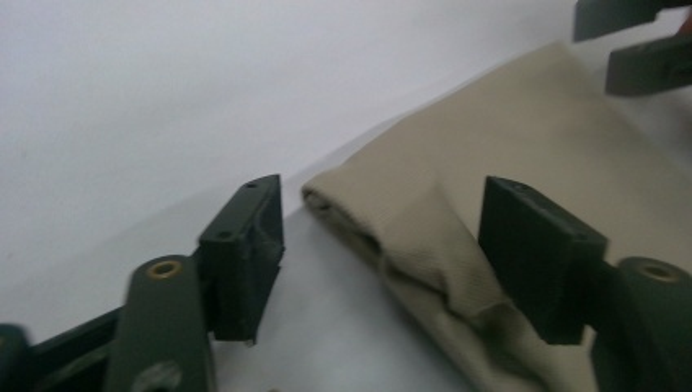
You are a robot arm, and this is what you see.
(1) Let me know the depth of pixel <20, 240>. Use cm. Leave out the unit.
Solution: 9.6
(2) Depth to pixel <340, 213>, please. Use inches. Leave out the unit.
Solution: 3.9
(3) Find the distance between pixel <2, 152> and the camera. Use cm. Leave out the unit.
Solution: 10.6
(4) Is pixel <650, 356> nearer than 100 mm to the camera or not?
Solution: yep
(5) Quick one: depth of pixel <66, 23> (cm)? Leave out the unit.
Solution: 13.5
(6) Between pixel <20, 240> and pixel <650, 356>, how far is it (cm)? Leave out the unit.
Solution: 14.0
